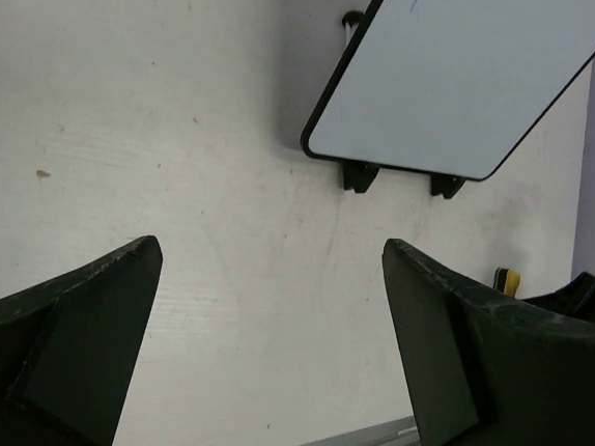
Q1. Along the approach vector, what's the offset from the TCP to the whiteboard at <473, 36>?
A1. 0.222 meters.

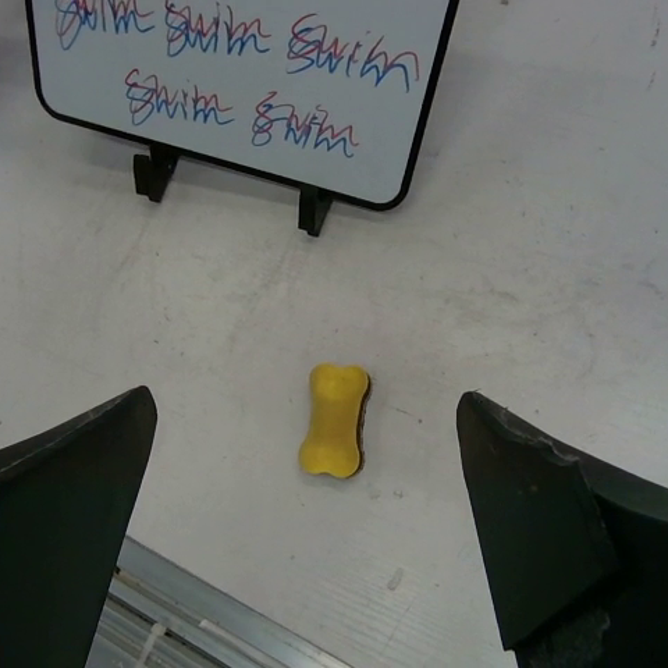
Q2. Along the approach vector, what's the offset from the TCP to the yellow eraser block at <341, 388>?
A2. 0.122 meters.

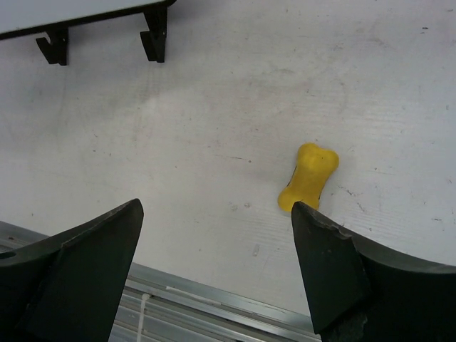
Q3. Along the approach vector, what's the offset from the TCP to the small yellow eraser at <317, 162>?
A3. 0.099 meters.

